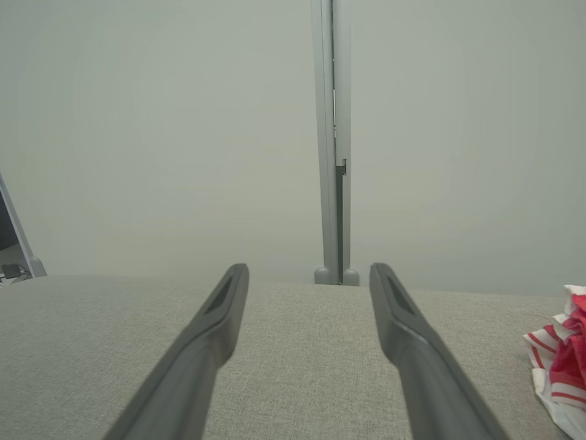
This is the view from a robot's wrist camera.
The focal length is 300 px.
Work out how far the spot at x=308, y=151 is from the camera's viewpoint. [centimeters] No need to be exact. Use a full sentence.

The camera sees the spot at x=308, y=151 at a depth of 67 centimeters.

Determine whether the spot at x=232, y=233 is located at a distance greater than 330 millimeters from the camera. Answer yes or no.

yes

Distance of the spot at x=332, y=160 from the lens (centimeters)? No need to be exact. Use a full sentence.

From where the picture was taken, the spot at x=332, y=160 is about 67 centimeters away.

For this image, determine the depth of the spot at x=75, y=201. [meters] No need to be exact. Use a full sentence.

The z-distance from the camera to the spot at x=75, y=201 is 0.87 meters.

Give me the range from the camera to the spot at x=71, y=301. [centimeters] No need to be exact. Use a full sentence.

The range from the camera to the spot at x=71, y=301 is 42 centimeters.

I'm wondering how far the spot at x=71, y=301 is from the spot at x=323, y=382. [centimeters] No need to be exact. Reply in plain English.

Straight-line distance, the spot at x=323, y=382 to the spot at x=71, y=301: 39 centimeters.

